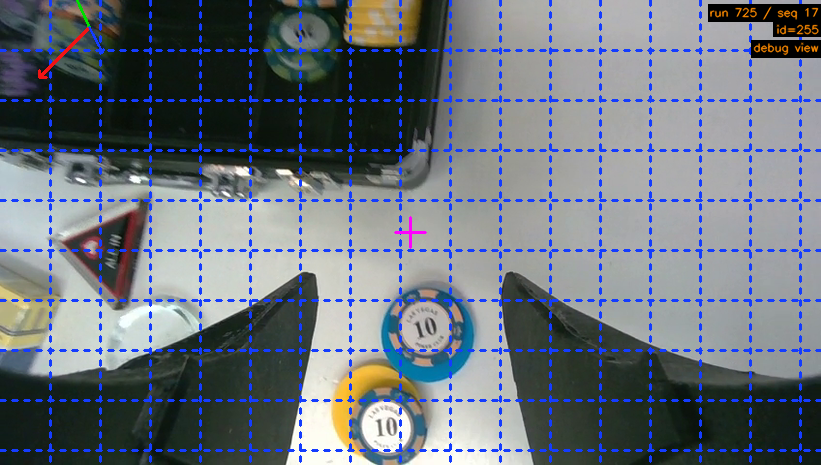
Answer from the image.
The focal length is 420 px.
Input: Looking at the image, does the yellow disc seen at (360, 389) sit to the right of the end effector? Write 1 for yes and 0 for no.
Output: 0
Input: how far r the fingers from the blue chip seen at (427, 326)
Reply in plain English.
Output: About 7.9 cm straight-line.
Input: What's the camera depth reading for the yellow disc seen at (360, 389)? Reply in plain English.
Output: I'd estimate 22.5 cm.
